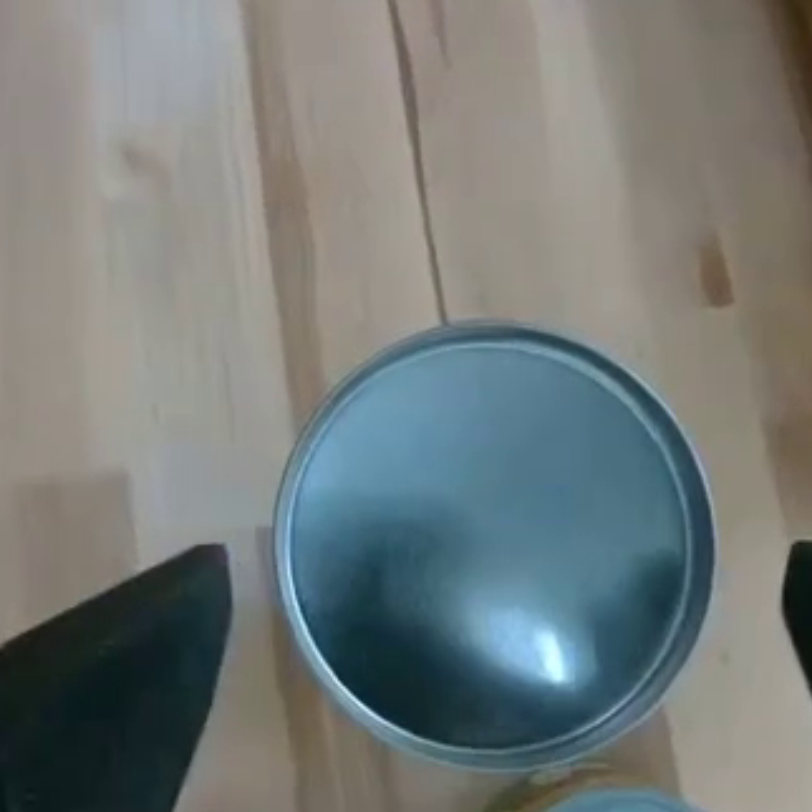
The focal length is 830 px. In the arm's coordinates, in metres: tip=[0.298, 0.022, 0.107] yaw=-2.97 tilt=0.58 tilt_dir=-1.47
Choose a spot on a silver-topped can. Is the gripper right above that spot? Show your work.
Silver-topped can: pixel (493, 535)
Spot straight below the gripper: (507, 600)
Error right in the picture: about -0.002 m
Error up in the picture: about 0.011 m
Picture right, in the arm's axes = (cos(yaw), sin(yaw)) = (cos(-2.97), sin(-2.97)) = (-0.985, -0.171)
Picture up, in the arm's axes = (-sin(yaw), cos(yaw)) = (0.171, -0.985)
Move = error right * picture right + error up * picture up = -0.002 * (-0.985, -0.171) + 0.011 * (0.171, -0.985) = (0.004, -0.010) m
Target = tip + move = (0.298, 0.022) + (0.004, -0.010) = (0.302, 0.012) m
Distance to move = sqrt(0.004^2 + (-0.010)^2) = 0.011 m
Lined up (within 0.02 m)? 0.011 < 0.02, so yes
